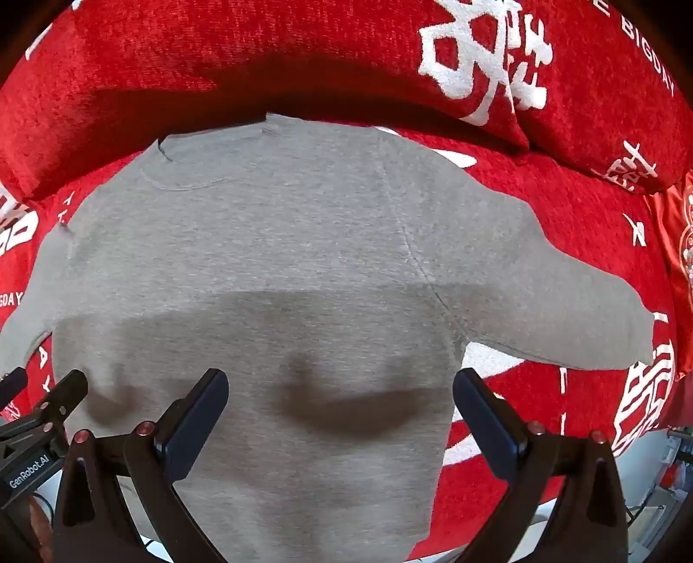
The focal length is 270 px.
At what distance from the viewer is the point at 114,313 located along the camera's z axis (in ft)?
0.558

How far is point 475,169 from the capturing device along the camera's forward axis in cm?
21.5

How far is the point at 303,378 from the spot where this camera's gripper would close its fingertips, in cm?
4.7

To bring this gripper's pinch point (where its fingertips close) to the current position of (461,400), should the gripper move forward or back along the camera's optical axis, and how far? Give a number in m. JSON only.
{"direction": "back", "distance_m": 0.029}

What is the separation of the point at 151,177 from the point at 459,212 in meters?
0.292

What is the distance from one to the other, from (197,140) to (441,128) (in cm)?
24.7

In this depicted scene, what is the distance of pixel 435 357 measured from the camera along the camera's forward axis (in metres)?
0.167

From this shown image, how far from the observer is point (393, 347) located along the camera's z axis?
169mm

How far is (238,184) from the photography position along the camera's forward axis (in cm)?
19.8

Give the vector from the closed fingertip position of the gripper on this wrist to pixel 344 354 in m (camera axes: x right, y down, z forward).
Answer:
(0.001, 0.004, 0.038)

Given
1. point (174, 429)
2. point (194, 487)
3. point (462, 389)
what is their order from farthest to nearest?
1. point (194, 487)
2. point (462, 389)
3. point (174, 429)

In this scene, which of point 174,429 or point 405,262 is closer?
point 174,429

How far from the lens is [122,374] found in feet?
0.519

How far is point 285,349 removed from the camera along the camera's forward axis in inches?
6.60

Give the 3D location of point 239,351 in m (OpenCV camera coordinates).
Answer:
(-0.068, 0.040, 0.167)

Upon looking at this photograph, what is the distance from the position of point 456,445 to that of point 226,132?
0.340 metres

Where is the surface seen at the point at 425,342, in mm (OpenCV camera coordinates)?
(56, 34, 170)

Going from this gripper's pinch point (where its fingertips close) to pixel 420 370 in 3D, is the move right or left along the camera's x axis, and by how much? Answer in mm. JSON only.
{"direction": "right", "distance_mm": 51}

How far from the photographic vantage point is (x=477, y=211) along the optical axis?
0.193 m

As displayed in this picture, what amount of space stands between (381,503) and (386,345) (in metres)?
0.117

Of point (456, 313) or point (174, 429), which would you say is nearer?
point (174, 429)

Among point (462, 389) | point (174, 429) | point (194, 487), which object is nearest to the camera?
point (174, 429)

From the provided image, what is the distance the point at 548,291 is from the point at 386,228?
15.9 centimetres

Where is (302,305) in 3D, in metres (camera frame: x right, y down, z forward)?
(-0.026, 0.008, 0.175)

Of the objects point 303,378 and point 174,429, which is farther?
point 303,378

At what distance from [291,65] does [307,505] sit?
321 millimetres

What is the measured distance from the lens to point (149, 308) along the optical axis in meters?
0.172
